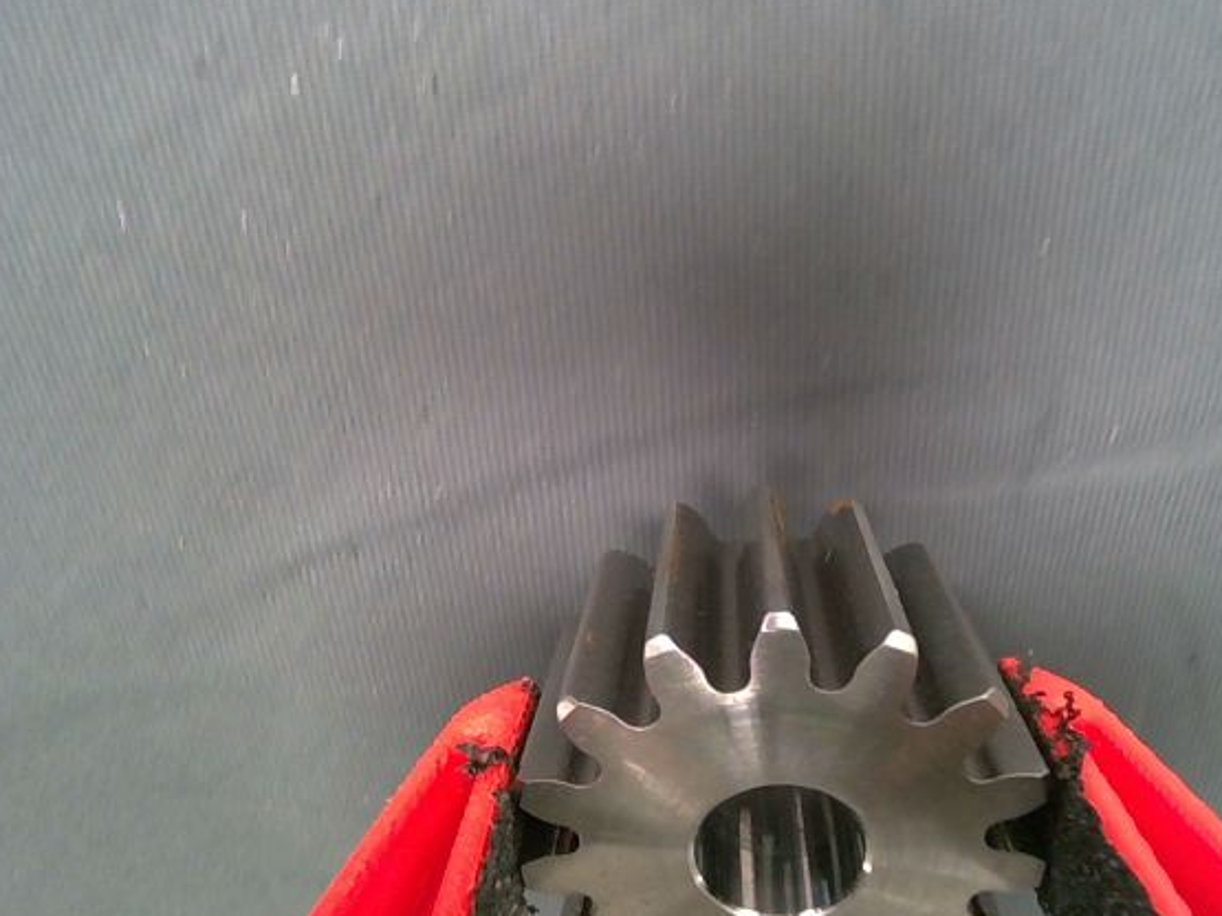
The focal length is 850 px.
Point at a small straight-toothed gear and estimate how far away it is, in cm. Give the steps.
Location: (760, 701)
Edge pixels: (527, 751), (1038, 751)
Size in pixels = 1038 − 527 = 511 px
Actual size ≈ 4.6 cm
Depth = focal length × actual size / size in pixels = 850 × 4.6 / 511 = 7.7 cm
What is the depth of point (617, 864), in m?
0.077
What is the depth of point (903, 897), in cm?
7.8
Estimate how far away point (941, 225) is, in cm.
10.8
